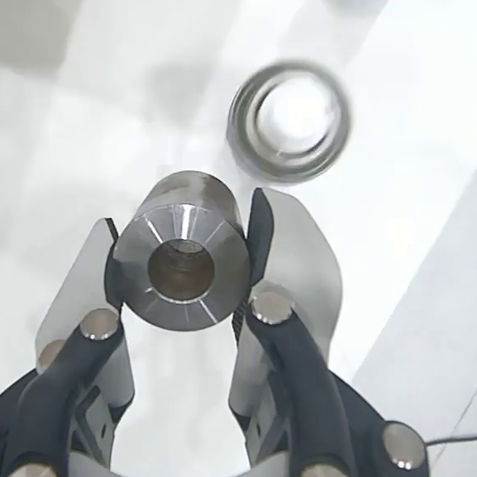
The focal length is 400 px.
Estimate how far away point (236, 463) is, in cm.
25.0
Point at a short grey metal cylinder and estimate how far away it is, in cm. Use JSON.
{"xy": [181, 264], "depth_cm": 10.4}
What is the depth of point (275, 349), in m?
0.076
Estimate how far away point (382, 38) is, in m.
0.215
